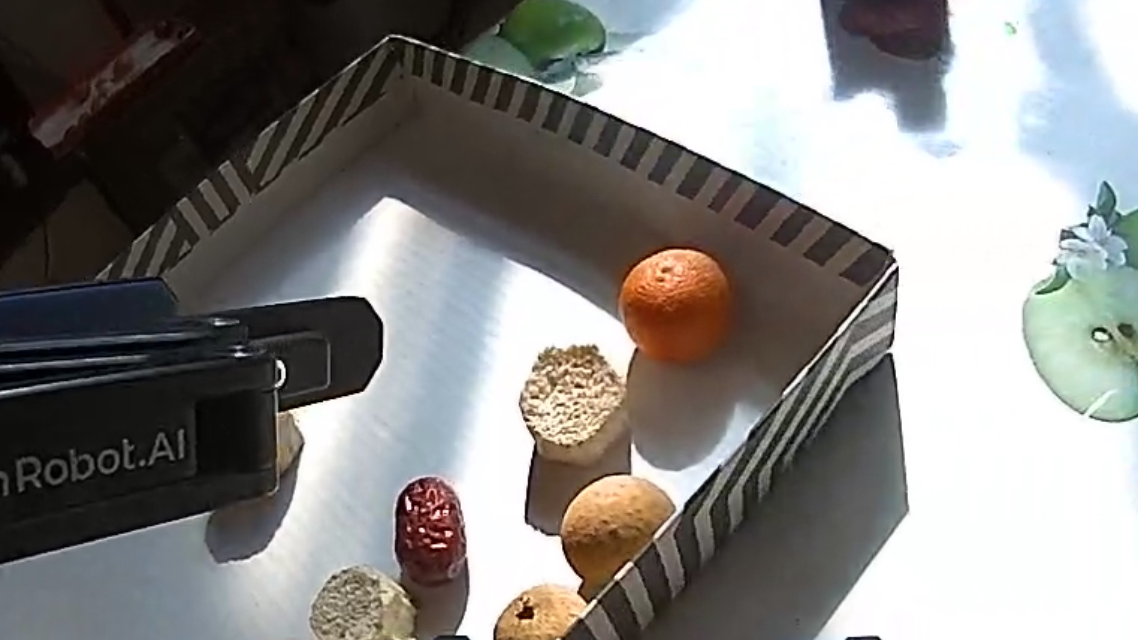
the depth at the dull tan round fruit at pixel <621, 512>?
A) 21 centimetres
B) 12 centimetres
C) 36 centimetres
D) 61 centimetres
A
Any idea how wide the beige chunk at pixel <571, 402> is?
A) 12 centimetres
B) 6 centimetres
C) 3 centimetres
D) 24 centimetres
C
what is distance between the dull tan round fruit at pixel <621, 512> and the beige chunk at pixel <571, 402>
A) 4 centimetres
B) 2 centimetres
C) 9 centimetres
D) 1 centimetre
A
